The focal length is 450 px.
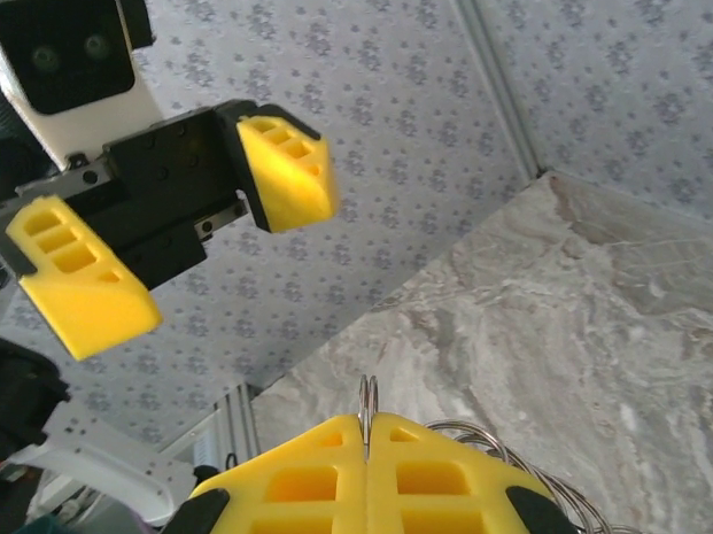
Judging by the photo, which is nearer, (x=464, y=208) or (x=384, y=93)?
(x=384, y=93)

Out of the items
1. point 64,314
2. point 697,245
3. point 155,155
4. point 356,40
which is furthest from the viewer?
point 356,40

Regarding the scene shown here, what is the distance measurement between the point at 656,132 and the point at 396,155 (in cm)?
39.4

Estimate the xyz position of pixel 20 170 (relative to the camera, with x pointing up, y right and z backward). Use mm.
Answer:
(54, -188, -250)

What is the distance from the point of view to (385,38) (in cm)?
71.6

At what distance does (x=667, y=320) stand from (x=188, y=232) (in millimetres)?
555

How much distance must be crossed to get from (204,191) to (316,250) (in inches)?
24.05

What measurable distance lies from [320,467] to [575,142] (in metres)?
0.813

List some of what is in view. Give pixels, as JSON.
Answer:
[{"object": "small wire ring", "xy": [366, 403]}]

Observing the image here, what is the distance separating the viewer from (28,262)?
139mm

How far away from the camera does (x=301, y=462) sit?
0.072 m

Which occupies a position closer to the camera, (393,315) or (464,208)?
(393,315)

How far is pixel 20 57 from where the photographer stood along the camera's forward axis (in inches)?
6.21

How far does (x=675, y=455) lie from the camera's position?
1.419ft

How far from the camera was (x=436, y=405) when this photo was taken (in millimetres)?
622

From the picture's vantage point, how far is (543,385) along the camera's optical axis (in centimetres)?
55.7

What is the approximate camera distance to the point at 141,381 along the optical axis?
833mm

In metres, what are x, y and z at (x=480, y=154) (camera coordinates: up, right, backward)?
(0.217, 0.239, -0.861)
